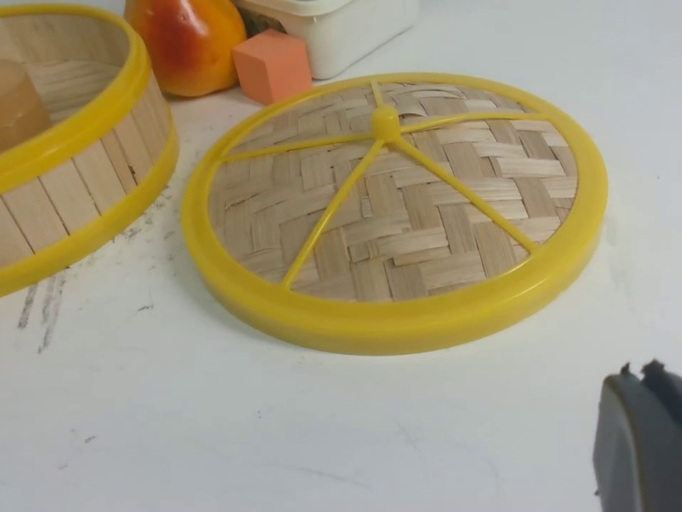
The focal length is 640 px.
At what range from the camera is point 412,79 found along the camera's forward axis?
0.424m

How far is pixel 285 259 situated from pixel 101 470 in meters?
0.115

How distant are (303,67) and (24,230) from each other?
0.214 meters

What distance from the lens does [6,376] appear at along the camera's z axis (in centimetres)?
30.9

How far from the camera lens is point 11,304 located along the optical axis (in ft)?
1.133

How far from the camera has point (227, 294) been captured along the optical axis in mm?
302

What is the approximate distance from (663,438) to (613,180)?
28.8cm

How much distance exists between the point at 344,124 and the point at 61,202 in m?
0.153

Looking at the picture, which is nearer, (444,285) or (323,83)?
(444,285)

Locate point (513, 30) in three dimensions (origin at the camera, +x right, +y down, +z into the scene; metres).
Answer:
(0.133, -0.174, 0.494)

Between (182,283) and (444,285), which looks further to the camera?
(182,283)

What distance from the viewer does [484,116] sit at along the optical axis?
0.354 meters

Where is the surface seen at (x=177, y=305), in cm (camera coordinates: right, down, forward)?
(-8.1, 2.5, 32.6)

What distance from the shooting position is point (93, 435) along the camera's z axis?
276 mm

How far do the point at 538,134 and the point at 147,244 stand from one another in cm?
22.3

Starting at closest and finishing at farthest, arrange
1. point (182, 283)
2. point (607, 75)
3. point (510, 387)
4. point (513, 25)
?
point (510, 387), point (182, 283), point (607, 75), point (513, 25)

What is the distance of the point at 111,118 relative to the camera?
13.81 inches

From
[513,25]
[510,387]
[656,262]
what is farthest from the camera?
[513,25]

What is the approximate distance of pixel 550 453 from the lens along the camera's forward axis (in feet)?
0.774

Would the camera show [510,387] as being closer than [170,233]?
Yes

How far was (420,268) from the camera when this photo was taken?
28.2 cm

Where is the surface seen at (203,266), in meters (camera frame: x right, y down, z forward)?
(-0.066, 0.005, 0.317)

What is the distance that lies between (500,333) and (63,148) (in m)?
0.229
